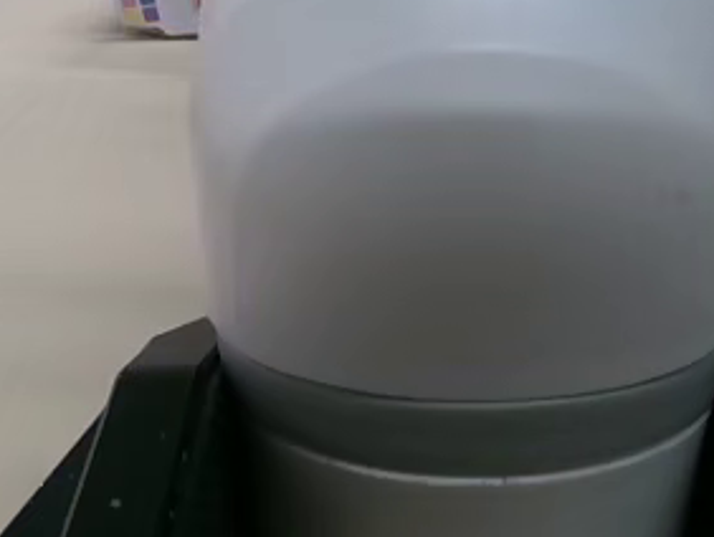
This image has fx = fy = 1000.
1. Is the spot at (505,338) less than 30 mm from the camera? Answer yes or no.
no
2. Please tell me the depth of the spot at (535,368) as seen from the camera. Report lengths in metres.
0.067
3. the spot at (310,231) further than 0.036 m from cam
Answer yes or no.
yes
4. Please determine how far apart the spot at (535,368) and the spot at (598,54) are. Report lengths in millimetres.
21
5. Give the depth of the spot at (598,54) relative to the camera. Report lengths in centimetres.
6.5
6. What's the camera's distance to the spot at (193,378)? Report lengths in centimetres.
7.7
